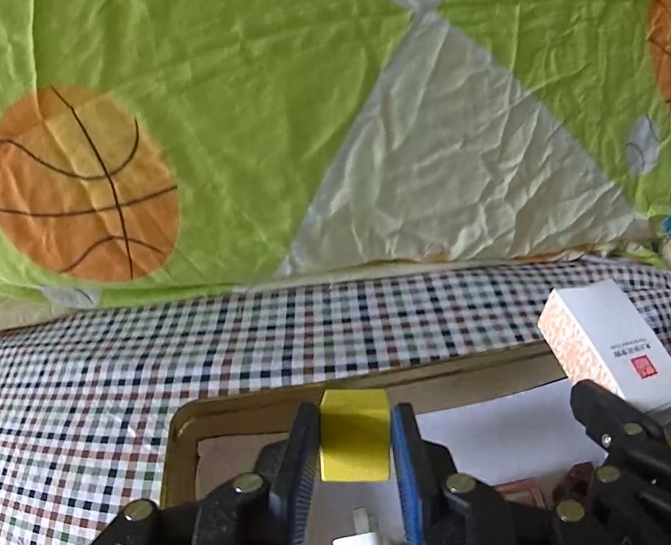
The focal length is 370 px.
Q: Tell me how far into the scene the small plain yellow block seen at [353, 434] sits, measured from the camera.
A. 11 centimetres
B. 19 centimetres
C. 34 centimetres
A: A
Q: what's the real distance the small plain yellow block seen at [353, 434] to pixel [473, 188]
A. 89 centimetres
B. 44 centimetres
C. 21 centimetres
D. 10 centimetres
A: C
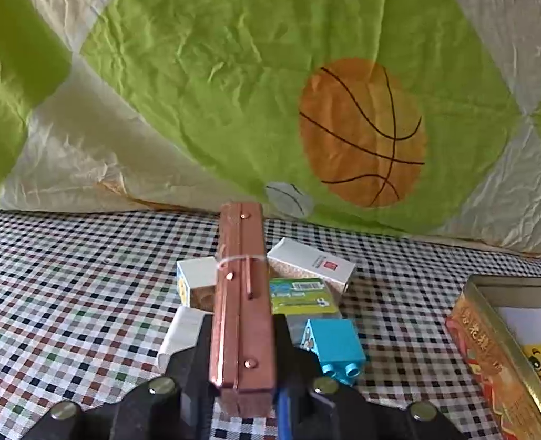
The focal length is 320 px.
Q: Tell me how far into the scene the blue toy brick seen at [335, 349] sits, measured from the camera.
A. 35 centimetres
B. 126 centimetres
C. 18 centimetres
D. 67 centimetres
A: C
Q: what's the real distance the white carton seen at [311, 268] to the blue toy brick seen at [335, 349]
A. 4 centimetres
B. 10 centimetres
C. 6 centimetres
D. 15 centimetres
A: B
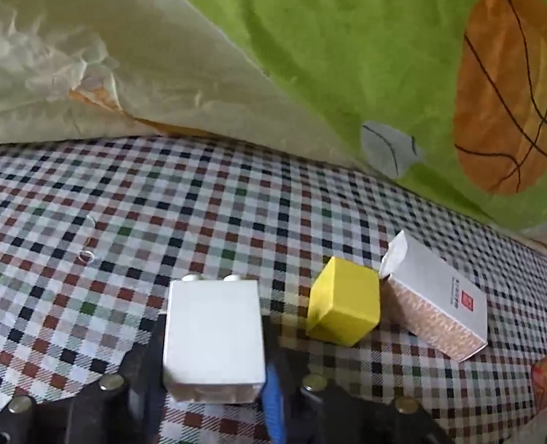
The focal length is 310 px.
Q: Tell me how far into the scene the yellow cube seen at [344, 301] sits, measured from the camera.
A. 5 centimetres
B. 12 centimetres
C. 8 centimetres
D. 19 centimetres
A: B
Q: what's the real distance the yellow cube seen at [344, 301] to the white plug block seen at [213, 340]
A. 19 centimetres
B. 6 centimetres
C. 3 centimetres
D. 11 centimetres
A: B
